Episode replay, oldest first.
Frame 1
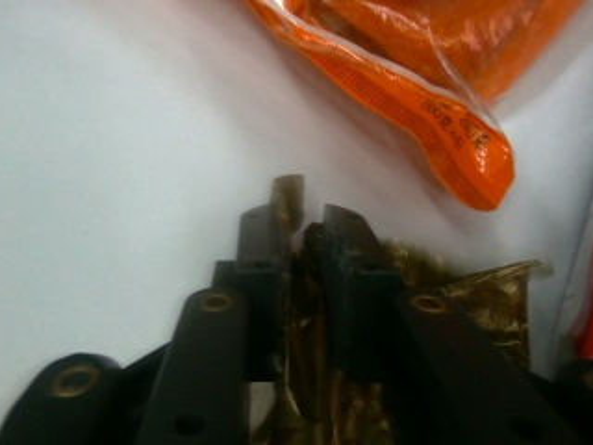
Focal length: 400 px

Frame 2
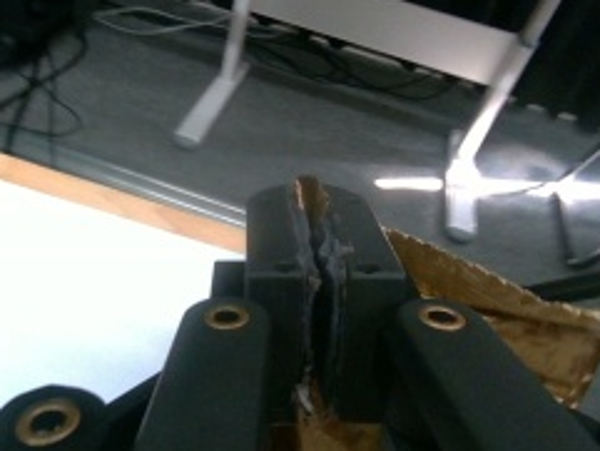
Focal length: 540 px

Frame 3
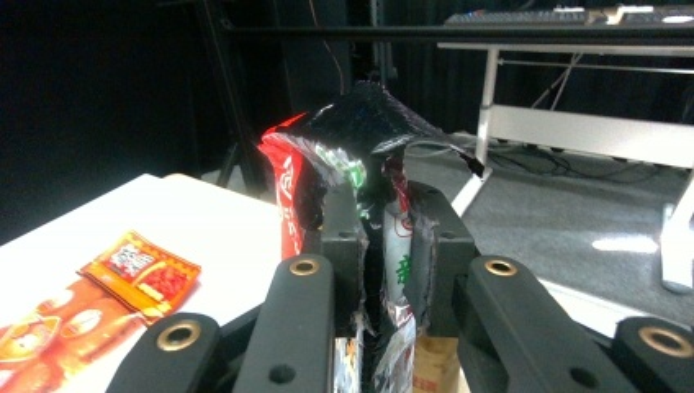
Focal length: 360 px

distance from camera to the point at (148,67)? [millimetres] Around 1330mm.
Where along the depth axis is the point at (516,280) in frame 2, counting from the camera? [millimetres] About 1411mm from the camera.
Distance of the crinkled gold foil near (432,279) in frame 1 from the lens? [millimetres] Close to 112mm.
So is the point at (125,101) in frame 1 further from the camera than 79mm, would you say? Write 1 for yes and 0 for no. 1
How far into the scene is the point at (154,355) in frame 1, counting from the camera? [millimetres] The depth is 67mm.
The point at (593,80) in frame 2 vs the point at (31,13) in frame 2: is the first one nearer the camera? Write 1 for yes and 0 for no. 0
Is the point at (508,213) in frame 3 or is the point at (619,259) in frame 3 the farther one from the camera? It's the point at (508,213) in frame 3.
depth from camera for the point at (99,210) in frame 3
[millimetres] About 624mm from the camera.
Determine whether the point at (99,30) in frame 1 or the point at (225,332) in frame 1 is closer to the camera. It's the point at (225,332) in frame 1.
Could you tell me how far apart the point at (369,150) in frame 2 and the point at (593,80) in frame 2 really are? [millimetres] Roughly 962mm.
